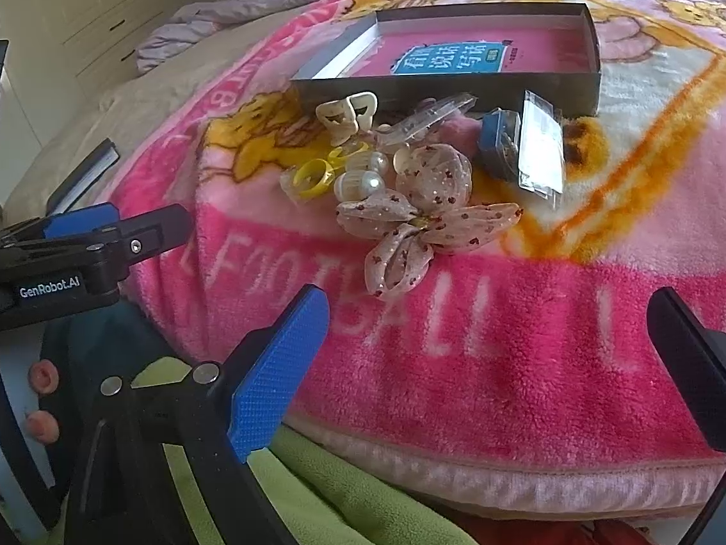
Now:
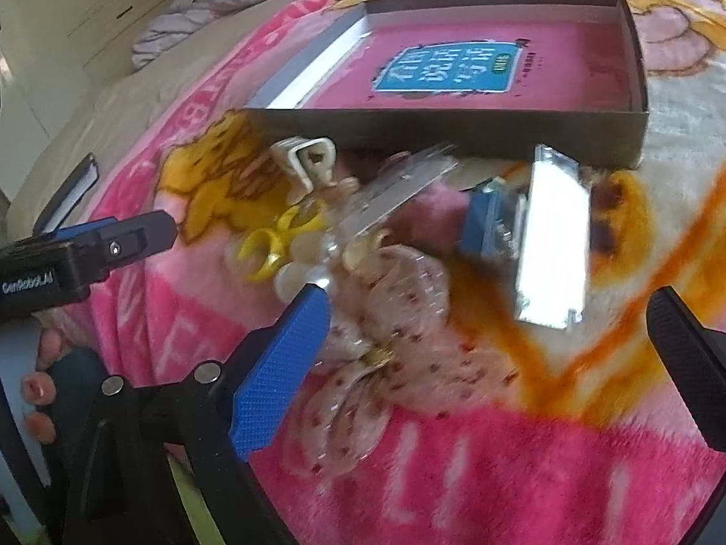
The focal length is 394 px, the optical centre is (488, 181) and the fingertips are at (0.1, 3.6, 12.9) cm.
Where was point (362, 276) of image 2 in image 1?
[408, 169]
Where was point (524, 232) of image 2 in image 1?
[520, 139]
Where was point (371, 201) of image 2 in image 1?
[409, 128]
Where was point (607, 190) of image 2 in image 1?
[574, 127]
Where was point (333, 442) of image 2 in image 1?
[388, 277]
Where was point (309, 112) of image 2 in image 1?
[348, 80]
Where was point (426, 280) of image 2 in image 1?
[458, 161]
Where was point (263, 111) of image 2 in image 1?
[307, 81]
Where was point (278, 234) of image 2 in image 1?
[329, 161]
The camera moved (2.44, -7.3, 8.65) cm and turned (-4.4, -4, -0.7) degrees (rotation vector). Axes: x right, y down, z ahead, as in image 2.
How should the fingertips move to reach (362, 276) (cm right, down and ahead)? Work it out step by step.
Same point in image 1: (408, 169)
Lens distortion: small
With the camera's turn undone = (408, 169) rotated by (4.4, 4, 0.7) degrees = (436, 138)
Parallax in y = 138 - 276 = -138 px
Pixels from centre = 138 - 181 = -43 px
Depth = (focal length * move down - pixels from centre * move ahead) / parallax = (394 * (-7.3) - (-43) * 8.65) / (-138) = (-2876.2 - (-371.95)) / (-138) = -2504.25 / (-138) = 18.1 cm
Right of the camera ≈ -6.2 cm
Down from the camera ≈ 4.7 cm
From the fingertips = (right, down, depth) - fingertips = (-6.2, 4.7, 18.1) - (0.1, 3.6, 12.9) = (-6.3, 1.1, 5.2) cm
Is that point where the fingertips would close? no
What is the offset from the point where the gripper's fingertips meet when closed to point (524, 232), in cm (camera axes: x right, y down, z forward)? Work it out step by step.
Same point in image 1: (520, 139)
Lens distortion: small
With the camera's turn undone = (520, 139) rotated by (4.4, 4, 0.7) degrees = (549, 108)
Parallax in y = 108 - 232 = -124 px
Pixels from centre = 108 - 181 = -73 px
Depth = (focal length * move down - pixels from centre * move ahead) / parallax = (394 * (-7.3) - (-73) * 8.65) / (-124) = (-2876.2 - (-631.45)) / (-124) = -2244.75 / (-124) = 18.1 cm
Right of the camera = (x - centre x) * depth / focal length = (524 - 488) * 18.1 / 394 = 1.7 cm
Down from the camera = (y - centre y) * depth / focal length = (232 - 181) * 18.1 / 394 = 2.3 cm
From the fingertips = (right, down, depth) - fingertips = (1.7, 2.3, 18.1) - (0.1, 3.6, 12.9) = (1.6, -1.3, 5.2) cm
Is that point where the fingertips would close? no
